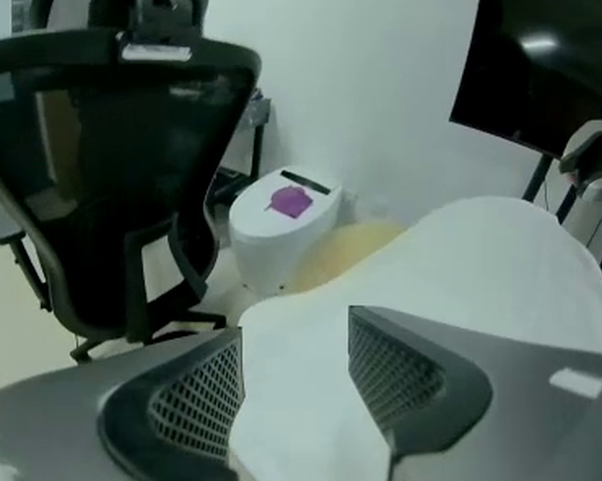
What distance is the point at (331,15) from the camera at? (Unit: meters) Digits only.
0.916
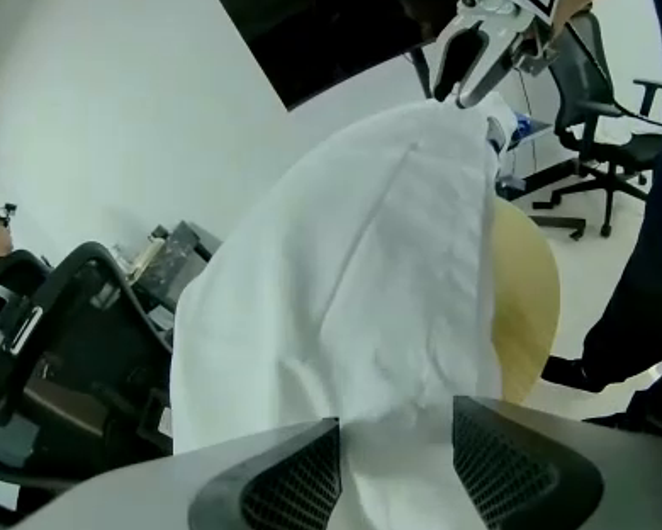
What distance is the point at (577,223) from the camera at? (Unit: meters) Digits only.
0.860
